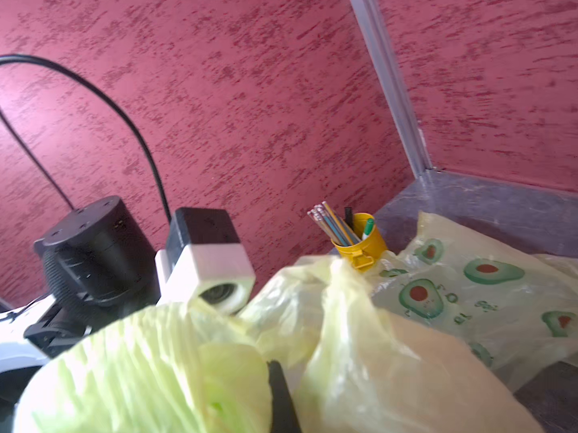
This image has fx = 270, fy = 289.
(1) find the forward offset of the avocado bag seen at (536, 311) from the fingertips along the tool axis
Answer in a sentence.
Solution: The remaining forward travel before the fingers are even with the avocado bag seen at (536, 311) is 20.5 cm.
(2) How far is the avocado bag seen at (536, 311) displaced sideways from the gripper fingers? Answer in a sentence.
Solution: The lateral offset of the avocado bag seen at (536, 311) from the gripper fingertips is 35.5 cm to the right.
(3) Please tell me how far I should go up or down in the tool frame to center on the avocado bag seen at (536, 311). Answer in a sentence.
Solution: In gripper coordinates, the vertical correction needed to align with the avocado bag seen at (536, 311) is 15.6 cm down.
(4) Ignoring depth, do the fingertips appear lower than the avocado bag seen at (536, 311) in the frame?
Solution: Yes.
